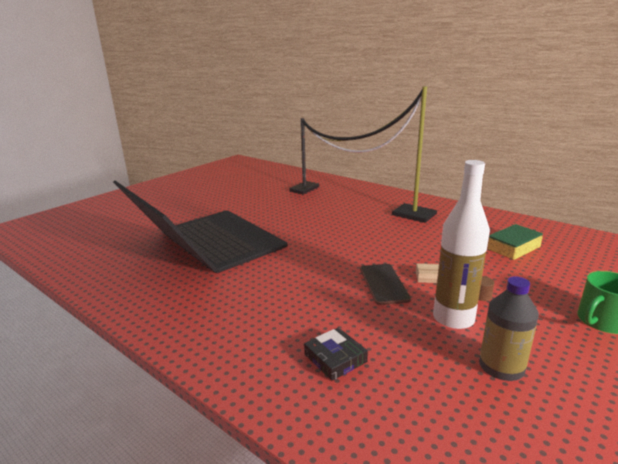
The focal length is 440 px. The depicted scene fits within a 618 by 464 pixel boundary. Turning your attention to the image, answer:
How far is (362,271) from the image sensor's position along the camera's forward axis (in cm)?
98.4

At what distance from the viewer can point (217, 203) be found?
1419mm

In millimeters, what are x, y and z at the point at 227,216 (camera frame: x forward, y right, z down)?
(1289, -240, -47)

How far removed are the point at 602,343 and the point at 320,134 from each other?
93.8 centimetres

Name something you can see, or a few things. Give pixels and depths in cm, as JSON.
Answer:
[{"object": "sponge", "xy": [514, 241], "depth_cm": 103.5}, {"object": "phone", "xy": [385, 284], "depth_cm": 93.0}, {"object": "box", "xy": [335, 353], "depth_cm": 71.0}, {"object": "bottle", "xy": [509, 332], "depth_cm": 64.7}]

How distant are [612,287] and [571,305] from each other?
0.08m

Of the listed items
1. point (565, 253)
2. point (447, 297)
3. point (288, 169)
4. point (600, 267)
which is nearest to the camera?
point (447, 297)

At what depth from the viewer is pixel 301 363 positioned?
0.73 m

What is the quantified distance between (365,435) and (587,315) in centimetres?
45.6

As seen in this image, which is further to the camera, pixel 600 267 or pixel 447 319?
pixel 600 267

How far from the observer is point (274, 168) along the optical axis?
1771mm

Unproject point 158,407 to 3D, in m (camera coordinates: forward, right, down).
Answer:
(1.718, -0.588, 0.685)

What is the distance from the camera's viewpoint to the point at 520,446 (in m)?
0.58

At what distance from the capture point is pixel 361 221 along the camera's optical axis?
4.133ft

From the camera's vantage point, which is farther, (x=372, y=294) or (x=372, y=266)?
(x=372, y=266)

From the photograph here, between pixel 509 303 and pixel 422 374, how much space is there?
0.18m

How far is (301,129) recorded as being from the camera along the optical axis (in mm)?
1432

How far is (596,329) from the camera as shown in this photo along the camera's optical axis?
79.0 cm
